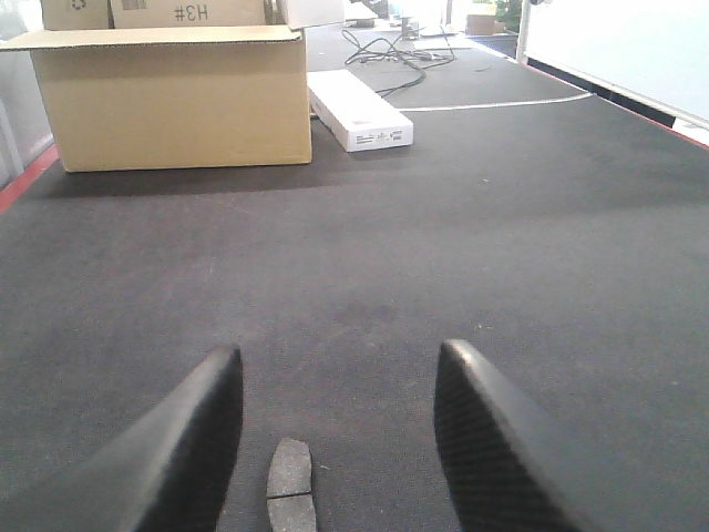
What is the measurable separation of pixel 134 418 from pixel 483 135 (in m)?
0.913

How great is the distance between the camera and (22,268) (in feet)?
2.320

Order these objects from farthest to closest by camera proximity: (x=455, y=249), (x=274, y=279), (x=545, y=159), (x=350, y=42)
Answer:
(x=350, y=42)
(x=545, y=159)
(x=455, y=249)
(x=274, y=279)

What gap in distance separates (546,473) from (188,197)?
0.877 m

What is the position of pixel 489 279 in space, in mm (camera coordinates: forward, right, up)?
(657, 178, -46)

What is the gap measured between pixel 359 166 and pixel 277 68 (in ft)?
0.735

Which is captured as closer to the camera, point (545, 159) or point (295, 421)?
point (295, 421)

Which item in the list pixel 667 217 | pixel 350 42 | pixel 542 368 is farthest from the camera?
pixel 350 42

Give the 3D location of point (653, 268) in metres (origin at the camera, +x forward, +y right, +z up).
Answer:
(0.671, 0.380, -0.033)

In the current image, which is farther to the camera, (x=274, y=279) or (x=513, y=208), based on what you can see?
(x=513, y=208)

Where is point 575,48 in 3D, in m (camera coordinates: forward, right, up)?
(1.549, 0.660, 0.544)

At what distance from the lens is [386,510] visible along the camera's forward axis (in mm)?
394

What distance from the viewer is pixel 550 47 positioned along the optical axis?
1.699 m

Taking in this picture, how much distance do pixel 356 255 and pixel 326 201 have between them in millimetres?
183

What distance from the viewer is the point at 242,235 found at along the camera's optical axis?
0.775 metres

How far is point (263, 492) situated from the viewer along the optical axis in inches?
16.07

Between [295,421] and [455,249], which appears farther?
[455,249]

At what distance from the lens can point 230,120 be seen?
38.14 inches

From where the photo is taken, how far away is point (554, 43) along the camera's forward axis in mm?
1666

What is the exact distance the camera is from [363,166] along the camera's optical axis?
1.005 meters

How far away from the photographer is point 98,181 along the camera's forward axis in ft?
3.188

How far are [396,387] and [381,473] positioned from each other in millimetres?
94

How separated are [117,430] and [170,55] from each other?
65.6 cm
